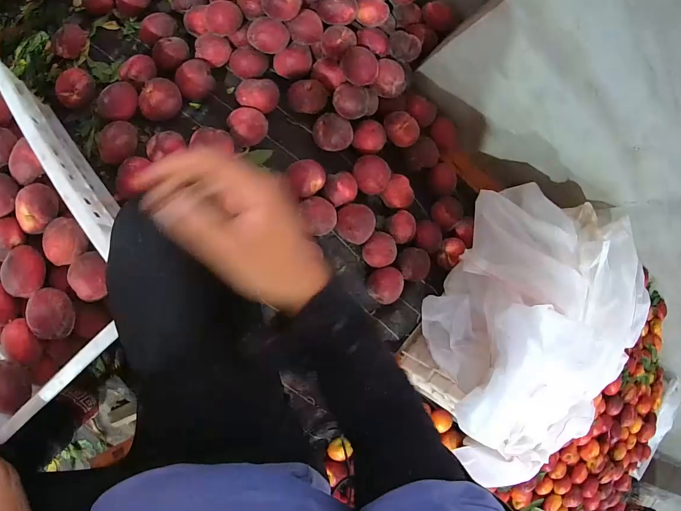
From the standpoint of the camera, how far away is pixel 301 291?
245mm

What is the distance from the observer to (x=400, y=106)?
2.512ft

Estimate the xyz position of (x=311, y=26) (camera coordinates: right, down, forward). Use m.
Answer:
(-0.038, -0.455, 0.622)

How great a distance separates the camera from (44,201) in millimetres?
381

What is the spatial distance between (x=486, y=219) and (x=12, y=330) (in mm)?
809

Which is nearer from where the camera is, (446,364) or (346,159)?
(446,364)

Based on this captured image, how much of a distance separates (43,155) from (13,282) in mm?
205

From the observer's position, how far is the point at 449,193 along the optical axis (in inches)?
32.43

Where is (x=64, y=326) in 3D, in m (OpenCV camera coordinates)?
(-0.389, 0.104, 0.401)

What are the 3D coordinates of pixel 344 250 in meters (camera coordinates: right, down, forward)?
(0.008, -0.011, 0.790)

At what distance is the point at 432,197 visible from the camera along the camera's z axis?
82.2 centimetres

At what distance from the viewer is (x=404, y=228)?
2.533 feet

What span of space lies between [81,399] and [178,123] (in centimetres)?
58.2

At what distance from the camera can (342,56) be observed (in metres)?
0.649

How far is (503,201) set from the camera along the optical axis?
62.5 cm

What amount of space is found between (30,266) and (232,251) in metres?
0.408

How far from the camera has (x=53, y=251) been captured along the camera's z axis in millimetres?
403

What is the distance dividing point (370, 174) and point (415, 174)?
0.424 ft

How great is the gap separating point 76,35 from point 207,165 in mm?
727

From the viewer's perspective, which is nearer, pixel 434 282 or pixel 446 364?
pixel 446 364
